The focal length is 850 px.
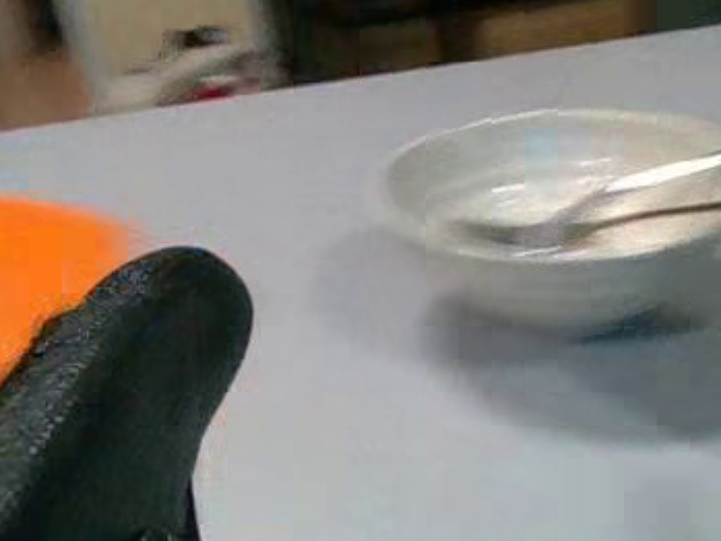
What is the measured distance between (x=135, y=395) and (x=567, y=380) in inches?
10.76

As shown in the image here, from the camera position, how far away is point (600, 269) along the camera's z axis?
0.300m

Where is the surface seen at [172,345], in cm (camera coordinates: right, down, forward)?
(-1.8, 0.7, 8.3)

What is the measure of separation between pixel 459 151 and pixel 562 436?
0.574 ft

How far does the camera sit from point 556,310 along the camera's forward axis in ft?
1.066

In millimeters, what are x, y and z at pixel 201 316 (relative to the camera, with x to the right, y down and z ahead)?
(-17, 5, 91)

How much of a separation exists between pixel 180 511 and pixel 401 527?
20.1 cm

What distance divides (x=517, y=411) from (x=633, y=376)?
0.049 m

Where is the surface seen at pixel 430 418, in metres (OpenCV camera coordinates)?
(0.027, 0.056, 0.320)

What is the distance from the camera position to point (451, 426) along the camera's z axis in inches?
12.36

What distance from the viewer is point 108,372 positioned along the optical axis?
72 mm

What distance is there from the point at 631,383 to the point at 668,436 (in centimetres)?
3.3

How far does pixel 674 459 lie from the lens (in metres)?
0.280

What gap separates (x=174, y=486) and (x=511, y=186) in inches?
14.06

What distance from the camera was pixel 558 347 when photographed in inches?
13.61

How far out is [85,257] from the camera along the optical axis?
1.241 feet

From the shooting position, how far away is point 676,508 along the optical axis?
260 millimetres

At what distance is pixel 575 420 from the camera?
0.306 m
